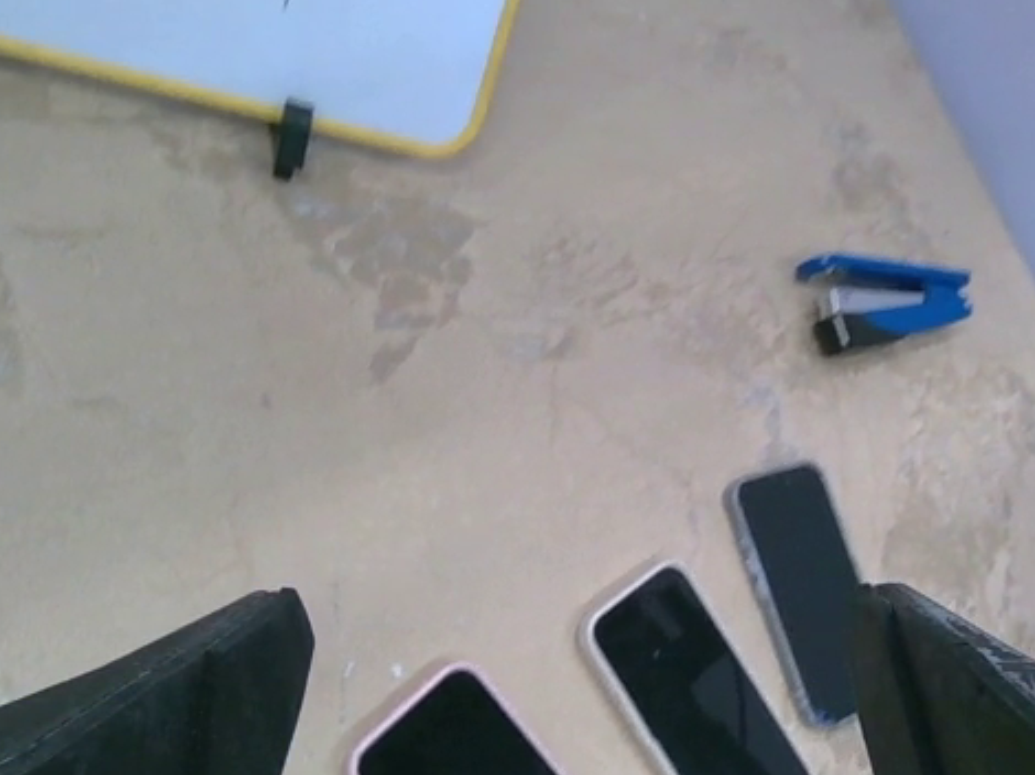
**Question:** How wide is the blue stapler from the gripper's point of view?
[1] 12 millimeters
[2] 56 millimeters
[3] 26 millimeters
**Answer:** 2

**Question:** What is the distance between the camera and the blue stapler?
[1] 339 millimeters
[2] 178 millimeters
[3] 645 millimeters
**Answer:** 3

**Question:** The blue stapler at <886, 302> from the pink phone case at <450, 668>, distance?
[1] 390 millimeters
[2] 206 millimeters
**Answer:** 1

